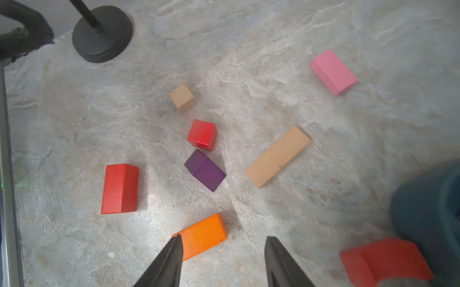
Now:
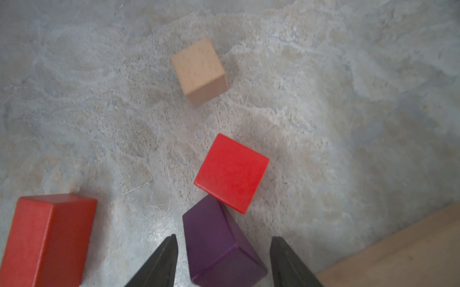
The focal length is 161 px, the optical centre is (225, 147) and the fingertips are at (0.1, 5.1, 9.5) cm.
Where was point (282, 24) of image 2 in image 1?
[216, 72]
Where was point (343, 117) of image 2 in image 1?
[247, 106]
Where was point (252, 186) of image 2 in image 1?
[209, 134]
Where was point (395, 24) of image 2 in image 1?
[261, 66]
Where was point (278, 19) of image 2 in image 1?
[214, 70]
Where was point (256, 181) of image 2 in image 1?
[211, 132]
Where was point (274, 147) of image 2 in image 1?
[221, 124]
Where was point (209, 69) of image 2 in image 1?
[186, 95]
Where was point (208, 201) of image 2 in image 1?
[195, 152]
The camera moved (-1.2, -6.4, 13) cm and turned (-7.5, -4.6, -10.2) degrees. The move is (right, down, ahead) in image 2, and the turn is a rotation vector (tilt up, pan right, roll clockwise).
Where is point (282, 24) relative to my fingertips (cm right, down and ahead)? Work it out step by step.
Match in image 1: (216, 72)
Lens distortion: small
Without the rotation = (216, 72) rotated by (7.5, 4.6, 10.2) degrees = (245, 45)
Shift in x = 245 - 282 = -37 px
Pixels from centre = 245 - 225 = 20 px
Depth = (focal length * move right - pixels from centre * move ahead) / shift = (161 * (-1.2) - 20 * 13) / (-37) = (-193.2 - 260) / (-37) = -453.2 / (-37) = 12.2 cm
Right of the camera: about 4.3 cm
Down from the camera: about -8.7 cm
From the fingertips = (right, down, depth) - fingertips = (4.3, -8.7, 12.2) - (0.1, 5.1, 9.5) = (4.2, -13.8, 2.7) cm
Would the fingertips close on that exact spot? no
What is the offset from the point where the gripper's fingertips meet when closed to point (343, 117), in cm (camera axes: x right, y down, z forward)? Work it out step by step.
Match in image 1: (247, 106)
Lens distortion: small
Without the rotation = (247, 106) rotated by (7.5, 4.6, 10.2) degrees = (271, 88)
Shift in x = 271 - 343 = -72 px
Pixels from centre = 271 - 225 = 46 px
Depth = (focal length * move right - pixels from centre * move ahead) / shift = (161 * (-1.2) - 46 * 13) / (-72) = (-193.2 - 598) / (-72) = -791.2 / (-72) = 11.0 cm
Right of the camera: about 8.1 cm
Down from the camera: about -1.9 cm
From the fingertips = (right, down, depth) - fingertips = (8.1, -1.9, 11.0) - (0.1, 5.1, 9.5) = (8.0, -7.0, 1.5) cm
Would the fingertips close on that exact spot? no
